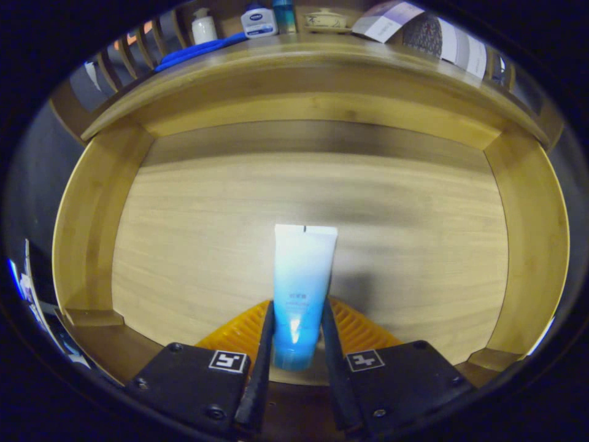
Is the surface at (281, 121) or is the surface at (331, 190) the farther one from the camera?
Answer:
The surface at (281, 121).
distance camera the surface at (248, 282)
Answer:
About 0.150 m.
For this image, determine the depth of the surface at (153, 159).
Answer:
About 0.221 m.
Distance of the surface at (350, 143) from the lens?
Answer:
About 0.189 m.
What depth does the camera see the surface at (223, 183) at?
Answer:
About 0.187 m.
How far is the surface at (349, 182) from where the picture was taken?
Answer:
About 0.172 m.
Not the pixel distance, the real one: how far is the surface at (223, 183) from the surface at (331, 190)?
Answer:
About 0.106 m.
